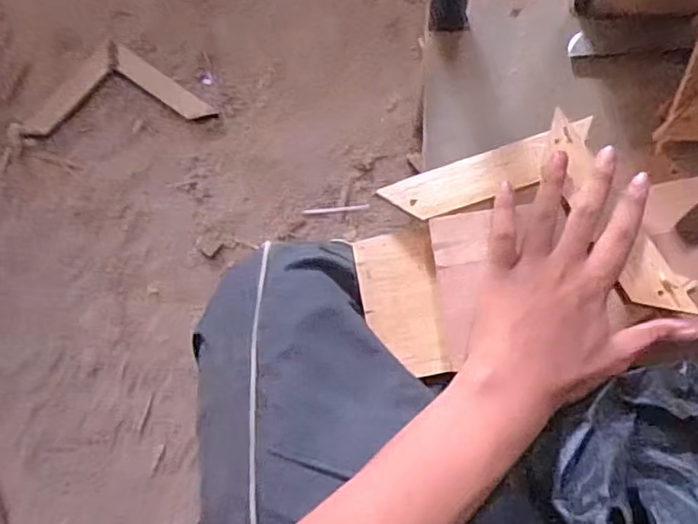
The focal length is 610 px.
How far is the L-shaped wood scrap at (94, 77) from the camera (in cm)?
89.8
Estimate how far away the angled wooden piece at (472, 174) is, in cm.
45.1
